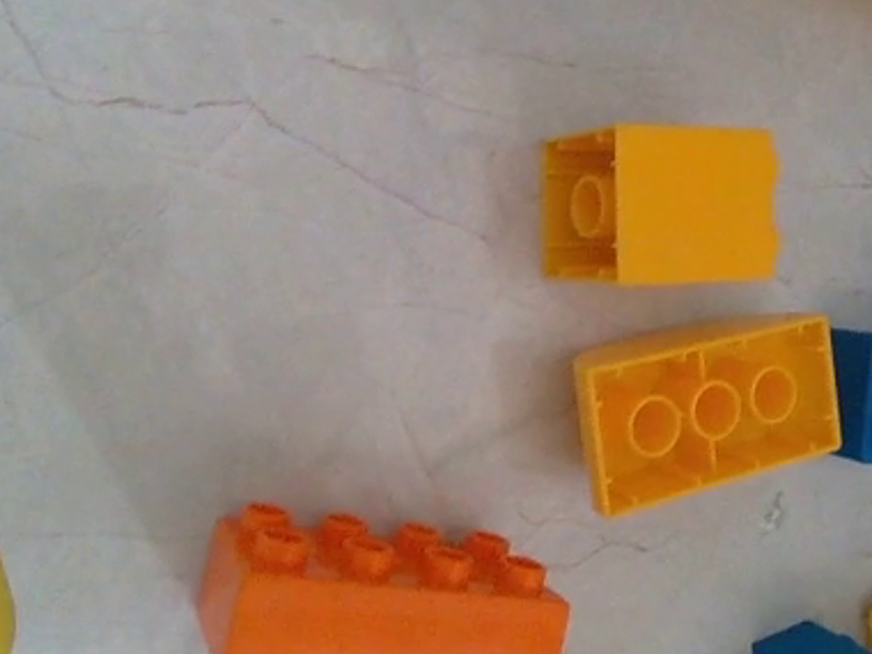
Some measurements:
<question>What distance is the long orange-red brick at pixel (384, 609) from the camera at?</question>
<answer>Estimated at 6.2 inches.</answer>
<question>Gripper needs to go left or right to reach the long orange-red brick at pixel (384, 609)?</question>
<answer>Left, no doubt.</answer>
